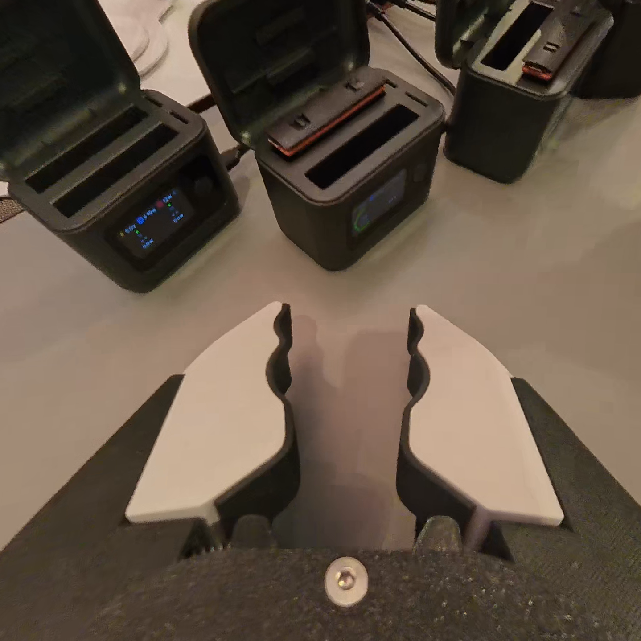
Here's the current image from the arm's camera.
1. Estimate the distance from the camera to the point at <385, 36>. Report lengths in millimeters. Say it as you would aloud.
two hundred fifty-eight millimetres
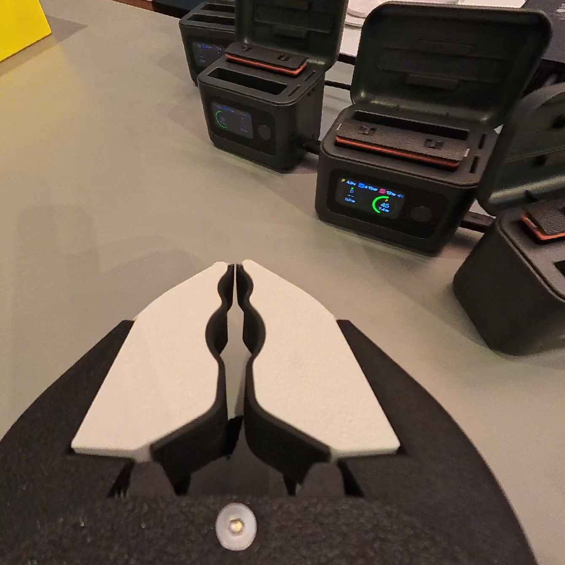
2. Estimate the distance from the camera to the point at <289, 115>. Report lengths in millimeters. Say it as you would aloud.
two hundred four millimetres
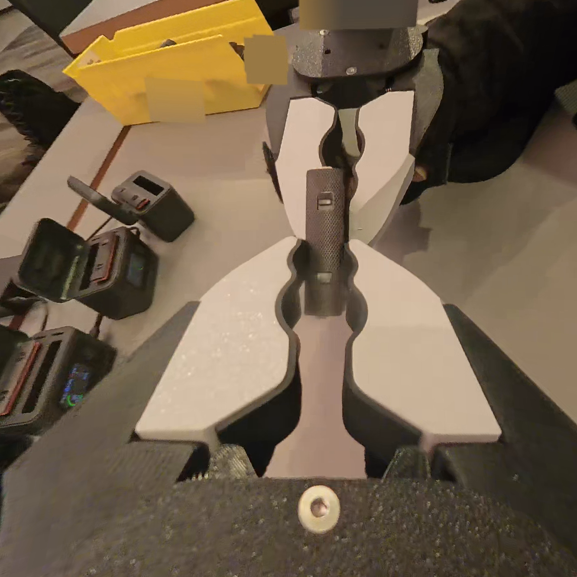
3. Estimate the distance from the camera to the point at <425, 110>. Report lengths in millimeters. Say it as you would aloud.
one hundred fifty-six millimetres
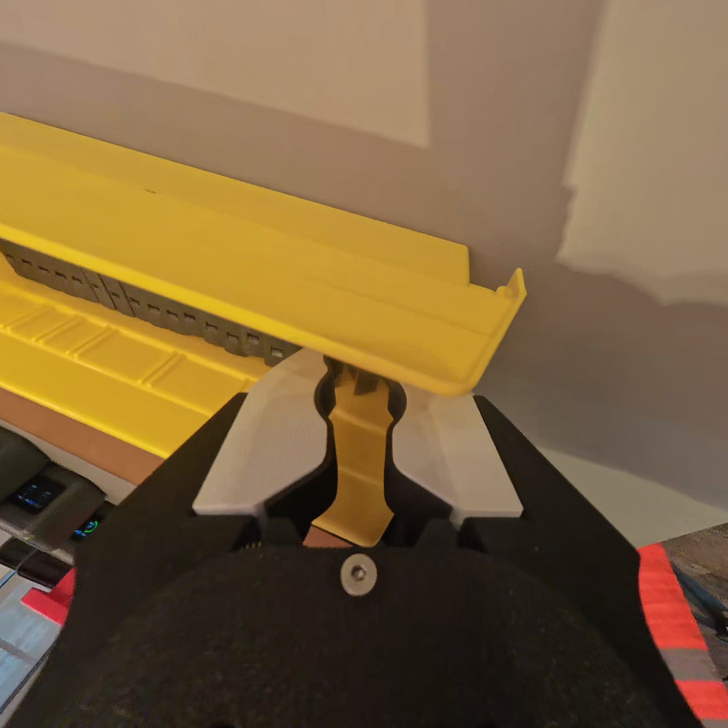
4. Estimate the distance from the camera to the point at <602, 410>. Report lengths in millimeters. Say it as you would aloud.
one hundred sixty-seven millimetres
